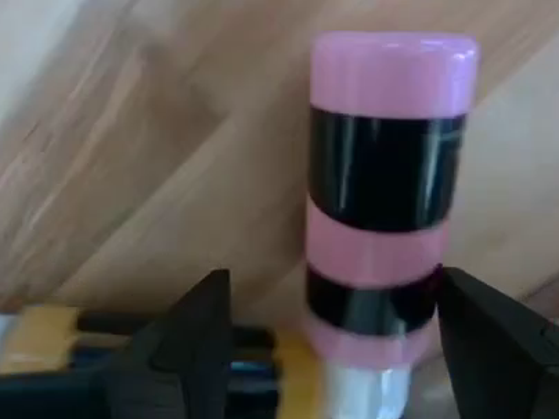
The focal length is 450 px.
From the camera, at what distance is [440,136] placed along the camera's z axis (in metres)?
0.09

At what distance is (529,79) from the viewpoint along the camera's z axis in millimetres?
118

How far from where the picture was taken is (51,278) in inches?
4.70

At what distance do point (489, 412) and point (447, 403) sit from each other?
0.09 m

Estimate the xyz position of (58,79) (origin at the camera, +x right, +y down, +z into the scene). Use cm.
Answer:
(-4.9, -2.9, 10.2)

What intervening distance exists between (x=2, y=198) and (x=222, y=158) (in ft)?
0.18

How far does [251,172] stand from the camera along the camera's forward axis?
11.6 cm

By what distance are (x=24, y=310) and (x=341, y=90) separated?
96 millimetres

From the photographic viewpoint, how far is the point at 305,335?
4.75 inches

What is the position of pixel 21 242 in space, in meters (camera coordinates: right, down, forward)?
(-0.065, 0.008, 0.114)

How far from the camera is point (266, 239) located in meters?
0.12

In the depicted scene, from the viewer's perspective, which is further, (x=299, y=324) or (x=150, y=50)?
(x=299, y=324)

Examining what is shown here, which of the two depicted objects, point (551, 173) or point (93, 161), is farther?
point (551, 173)

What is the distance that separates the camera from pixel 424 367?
0.495 ft

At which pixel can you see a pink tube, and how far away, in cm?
(383, 201), 9.1 cm

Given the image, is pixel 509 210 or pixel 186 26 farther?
pixel 509 210

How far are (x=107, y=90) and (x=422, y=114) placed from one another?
0.230 feet

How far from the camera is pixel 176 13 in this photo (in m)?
0.10
